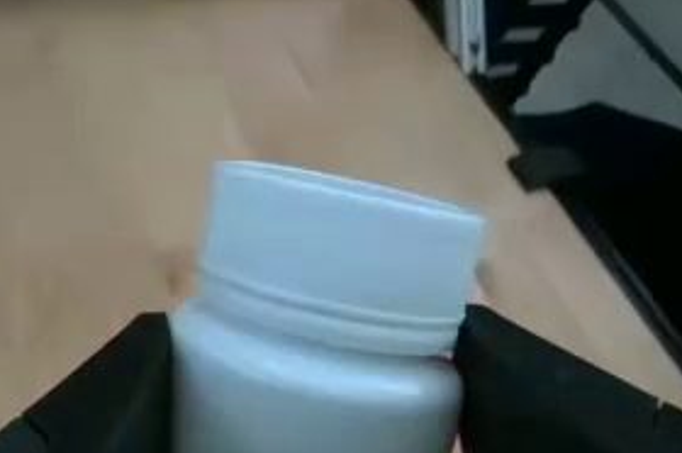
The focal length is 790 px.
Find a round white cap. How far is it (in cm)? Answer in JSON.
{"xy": [339, 259], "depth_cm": 8.6}
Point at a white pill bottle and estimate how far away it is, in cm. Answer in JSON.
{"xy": [317, 388], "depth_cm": 8.4}
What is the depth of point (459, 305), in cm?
9.2
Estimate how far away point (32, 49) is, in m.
0.448
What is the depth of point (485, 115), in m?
0.520
